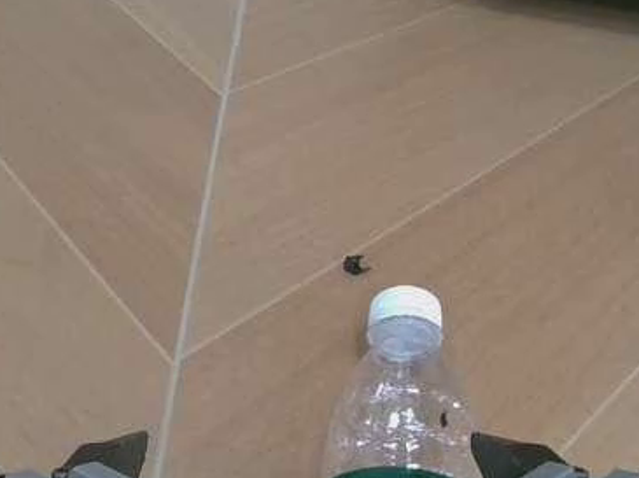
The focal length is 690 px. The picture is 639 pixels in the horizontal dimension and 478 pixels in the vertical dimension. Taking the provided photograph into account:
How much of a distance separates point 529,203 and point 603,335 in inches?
3.76

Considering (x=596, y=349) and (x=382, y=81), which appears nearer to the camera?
(x=596, y=349)

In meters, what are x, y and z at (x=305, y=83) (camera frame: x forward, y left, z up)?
(0.460, 0.010, 0.102)

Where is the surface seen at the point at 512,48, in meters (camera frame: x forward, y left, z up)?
(0.548, -0.147, 0.146)

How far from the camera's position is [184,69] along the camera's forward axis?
443 mm

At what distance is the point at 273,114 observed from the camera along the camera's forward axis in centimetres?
43.0

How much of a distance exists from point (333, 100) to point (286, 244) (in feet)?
0.438

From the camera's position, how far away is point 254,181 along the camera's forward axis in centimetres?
38.7

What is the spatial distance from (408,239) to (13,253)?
20.5cm

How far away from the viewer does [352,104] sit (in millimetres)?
456

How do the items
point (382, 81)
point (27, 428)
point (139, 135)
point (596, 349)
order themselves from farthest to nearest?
point (382, 81)
point (139, 135)
point (596, 349)
point (27, 428)

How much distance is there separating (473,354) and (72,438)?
0.627 ft

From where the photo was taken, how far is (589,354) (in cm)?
35.6

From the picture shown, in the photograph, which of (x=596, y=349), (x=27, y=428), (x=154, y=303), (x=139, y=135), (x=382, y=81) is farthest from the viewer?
(x=382, y=81)

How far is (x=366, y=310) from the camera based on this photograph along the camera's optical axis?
34.2 cm

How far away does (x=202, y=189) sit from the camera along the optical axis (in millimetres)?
374

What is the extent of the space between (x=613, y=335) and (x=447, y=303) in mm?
92

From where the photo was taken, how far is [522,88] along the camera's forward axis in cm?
51.2

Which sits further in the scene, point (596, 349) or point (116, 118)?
point (116, 118)

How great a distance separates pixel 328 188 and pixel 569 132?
19.4 centimetres

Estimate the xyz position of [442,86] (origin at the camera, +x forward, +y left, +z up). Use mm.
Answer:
(490, -84, 105)

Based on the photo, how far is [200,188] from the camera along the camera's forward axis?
0.373 metres

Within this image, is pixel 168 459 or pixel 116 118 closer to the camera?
pixel 168 459
